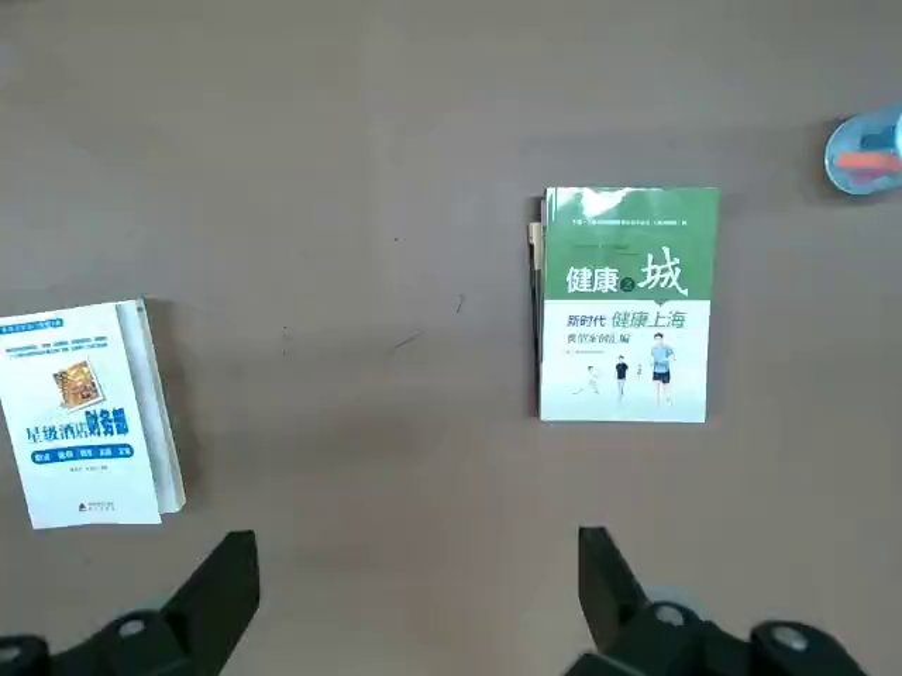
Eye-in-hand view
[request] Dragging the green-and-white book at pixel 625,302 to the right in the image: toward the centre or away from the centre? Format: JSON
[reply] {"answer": "away from the centre"}
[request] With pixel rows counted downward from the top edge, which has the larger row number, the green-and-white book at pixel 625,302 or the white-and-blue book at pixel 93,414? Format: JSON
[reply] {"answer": "the white-and-blue book"}
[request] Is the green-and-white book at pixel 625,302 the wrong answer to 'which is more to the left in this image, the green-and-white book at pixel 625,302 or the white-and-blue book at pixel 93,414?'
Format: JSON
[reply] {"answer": "yes"}
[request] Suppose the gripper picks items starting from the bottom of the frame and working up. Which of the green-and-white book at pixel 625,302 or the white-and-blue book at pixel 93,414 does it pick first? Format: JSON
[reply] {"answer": "the white-and-blue book"}
